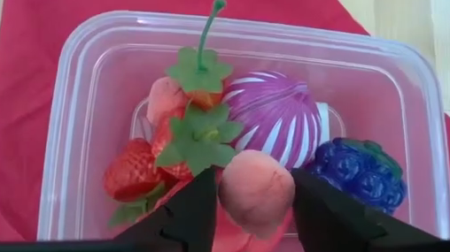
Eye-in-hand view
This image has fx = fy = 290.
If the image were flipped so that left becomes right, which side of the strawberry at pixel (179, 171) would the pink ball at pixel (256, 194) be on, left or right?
Left.
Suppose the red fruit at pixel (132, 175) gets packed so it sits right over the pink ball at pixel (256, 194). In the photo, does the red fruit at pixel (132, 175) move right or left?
Right.
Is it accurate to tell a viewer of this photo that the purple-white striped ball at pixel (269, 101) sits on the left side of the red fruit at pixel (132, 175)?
No.
